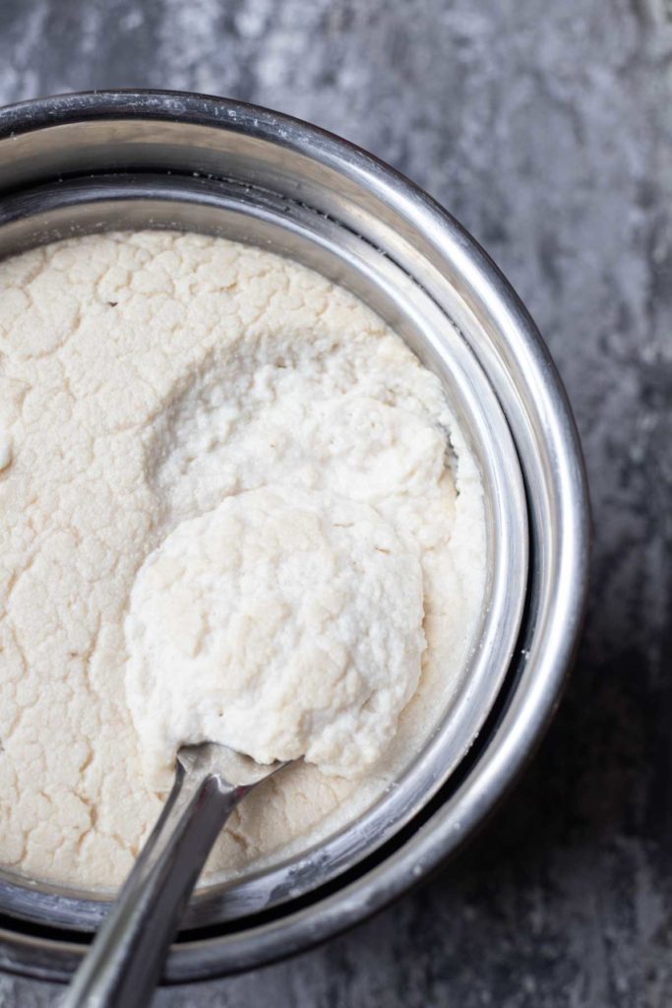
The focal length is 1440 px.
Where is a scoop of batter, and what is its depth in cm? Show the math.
Location: (275, 633)
Edge pixels: (128, 687), (420, 579)
Size in pixels = sqrt((420 - 128)^2 + (687 - 579)^2) = 311 px
Actual size ≈ 5.8 cm
Distance from the camera = focal length * actual size / size in pixels = 1440 * 5.8 / 311 = 26.9 cm
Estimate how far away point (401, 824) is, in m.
0.266
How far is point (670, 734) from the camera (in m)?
0.337
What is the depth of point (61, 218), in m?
0.291
